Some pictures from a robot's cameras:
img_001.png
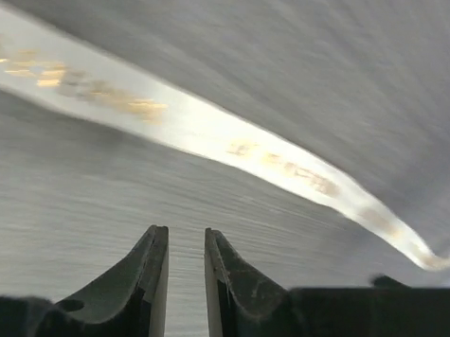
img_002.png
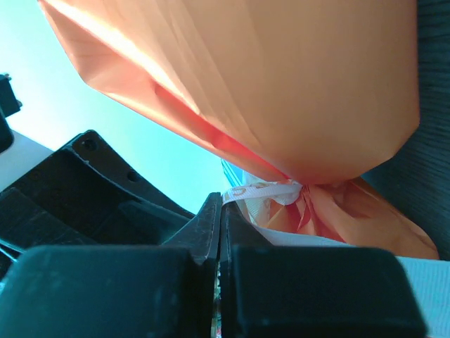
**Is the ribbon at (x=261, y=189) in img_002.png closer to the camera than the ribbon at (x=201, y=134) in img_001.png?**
Yes

